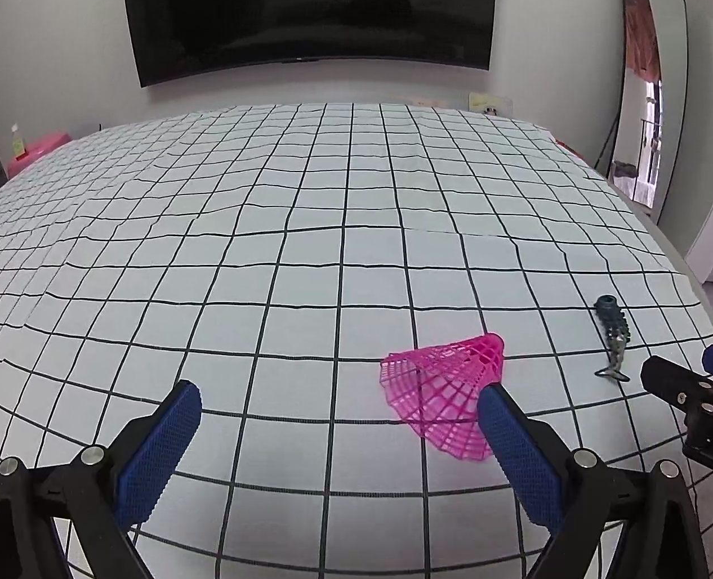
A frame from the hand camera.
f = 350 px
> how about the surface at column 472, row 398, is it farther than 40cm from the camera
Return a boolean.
False
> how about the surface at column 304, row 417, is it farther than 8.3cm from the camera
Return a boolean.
True
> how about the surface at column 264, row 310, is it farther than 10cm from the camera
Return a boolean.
True
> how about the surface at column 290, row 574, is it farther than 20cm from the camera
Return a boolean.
False
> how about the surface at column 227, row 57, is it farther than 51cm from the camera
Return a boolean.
True
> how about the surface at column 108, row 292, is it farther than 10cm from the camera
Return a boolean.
True
